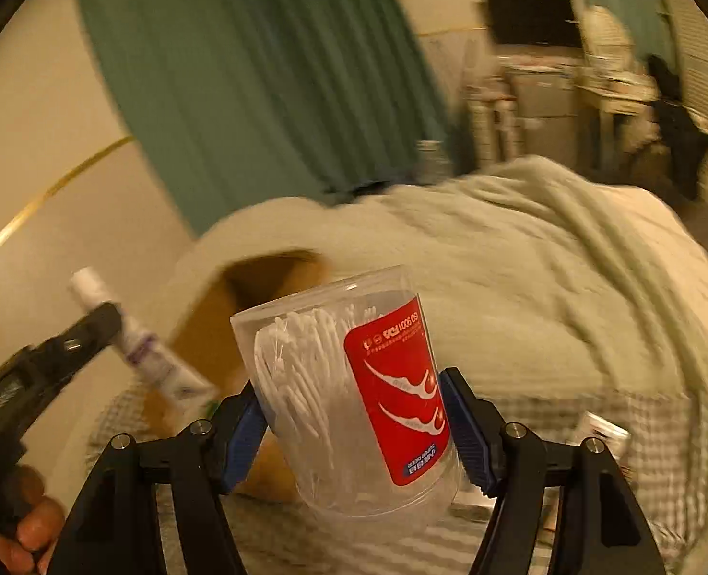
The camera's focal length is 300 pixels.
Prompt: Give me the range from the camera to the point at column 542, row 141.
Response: Maybe 56 in.

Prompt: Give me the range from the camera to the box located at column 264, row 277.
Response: Maybe 16 in.

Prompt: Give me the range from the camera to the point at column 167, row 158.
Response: Maybe 33 in.

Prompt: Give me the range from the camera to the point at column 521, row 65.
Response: Maybe 49 in.

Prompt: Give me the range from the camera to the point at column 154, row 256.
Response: Maybe 30 in.

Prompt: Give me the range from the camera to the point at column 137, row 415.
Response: Maybe 16 in.

